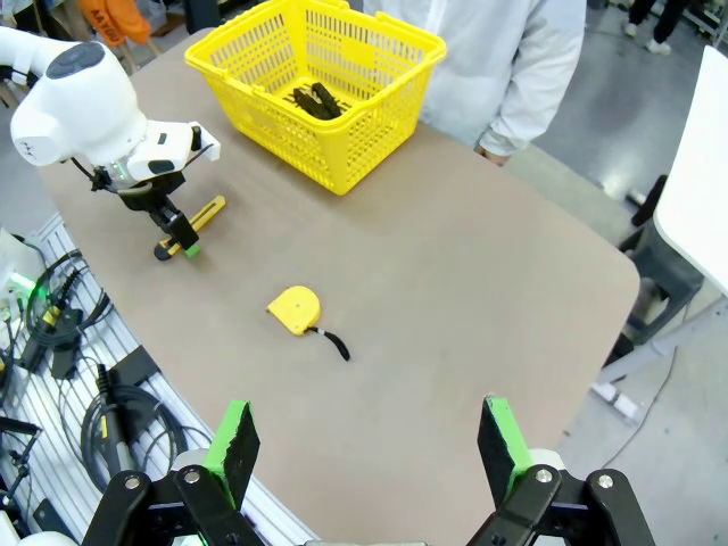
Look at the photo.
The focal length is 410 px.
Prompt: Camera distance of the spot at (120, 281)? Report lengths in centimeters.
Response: 59.0 cm

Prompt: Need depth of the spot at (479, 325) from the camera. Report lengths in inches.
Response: 21.1 in

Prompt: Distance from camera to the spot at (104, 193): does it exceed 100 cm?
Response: No

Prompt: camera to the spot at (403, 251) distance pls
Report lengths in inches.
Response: 23.2 in

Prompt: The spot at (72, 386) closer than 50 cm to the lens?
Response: No

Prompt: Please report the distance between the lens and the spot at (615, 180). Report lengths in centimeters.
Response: 178.7 cm

